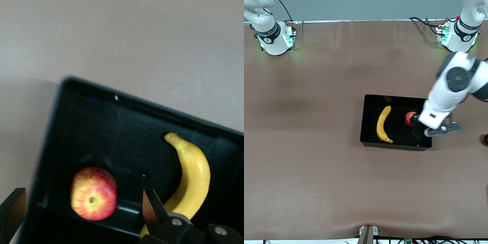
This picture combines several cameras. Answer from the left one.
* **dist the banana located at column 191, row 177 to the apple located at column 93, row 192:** 5.8 inches
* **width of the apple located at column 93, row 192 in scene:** 2.5 inches
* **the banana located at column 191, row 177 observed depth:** 11.4 inches
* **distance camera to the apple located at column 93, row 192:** 10.6 inches
